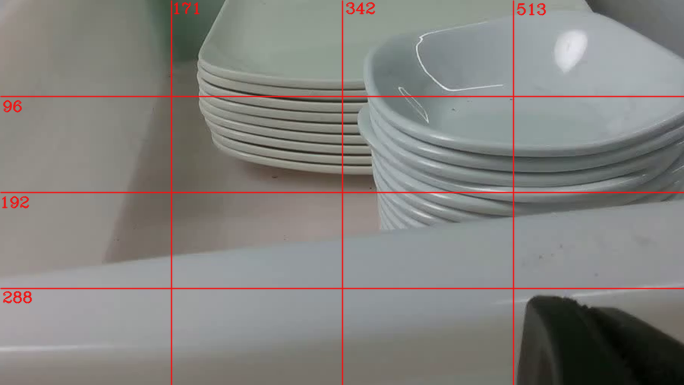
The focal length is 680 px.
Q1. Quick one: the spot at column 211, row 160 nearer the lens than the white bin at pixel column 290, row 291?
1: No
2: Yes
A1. 1

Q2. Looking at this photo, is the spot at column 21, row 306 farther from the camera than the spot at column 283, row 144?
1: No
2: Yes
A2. 1

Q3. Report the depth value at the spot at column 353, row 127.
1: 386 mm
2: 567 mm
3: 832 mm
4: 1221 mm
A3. 1

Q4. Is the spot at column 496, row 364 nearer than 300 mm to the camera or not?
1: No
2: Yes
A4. 2

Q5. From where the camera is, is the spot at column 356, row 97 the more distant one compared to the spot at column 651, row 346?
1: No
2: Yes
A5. 2

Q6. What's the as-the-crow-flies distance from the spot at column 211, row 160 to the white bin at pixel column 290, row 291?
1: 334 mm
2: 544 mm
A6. 1

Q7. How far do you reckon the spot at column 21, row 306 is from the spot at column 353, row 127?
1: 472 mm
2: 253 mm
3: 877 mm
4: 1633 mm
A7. 2

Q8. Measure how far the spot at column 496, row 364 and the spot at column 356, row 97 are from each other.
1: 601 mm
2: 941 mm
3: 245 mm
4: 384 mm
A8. 3

